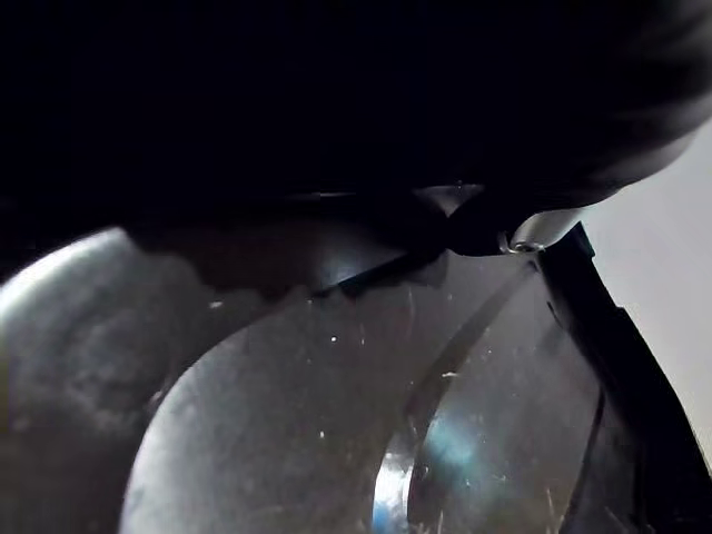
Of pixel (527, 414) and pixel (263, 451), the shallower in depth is pixel (263, 451).
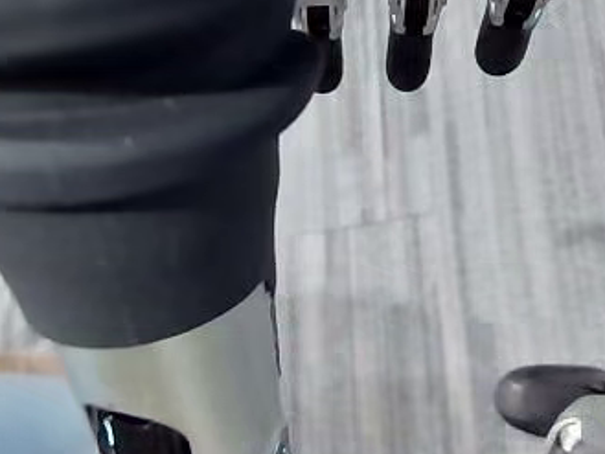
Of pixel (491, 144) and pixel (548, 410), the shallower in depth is pixel (548, 410).
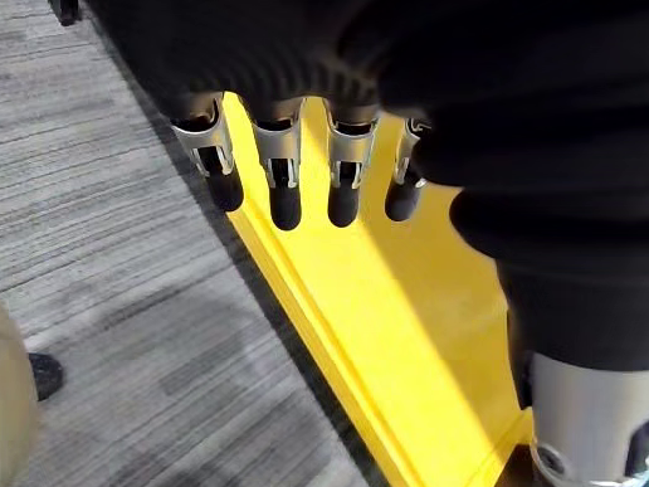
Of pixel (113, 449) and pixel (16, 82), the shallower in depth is pixel (113, 449).
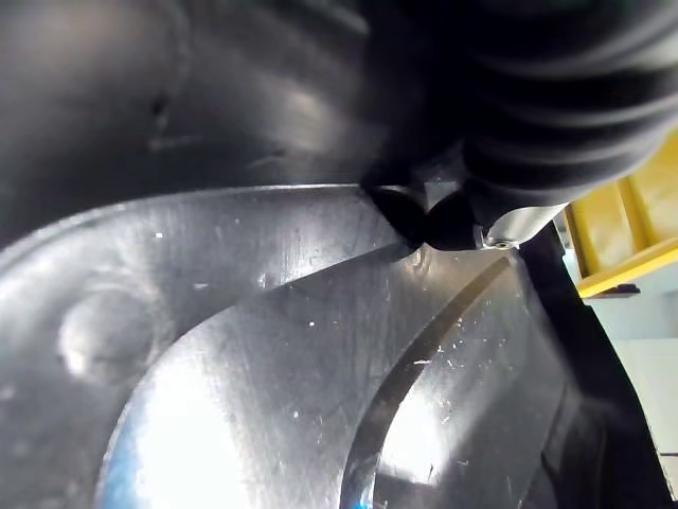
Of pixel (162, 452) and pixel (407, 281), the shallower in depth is pixel (162, 452).
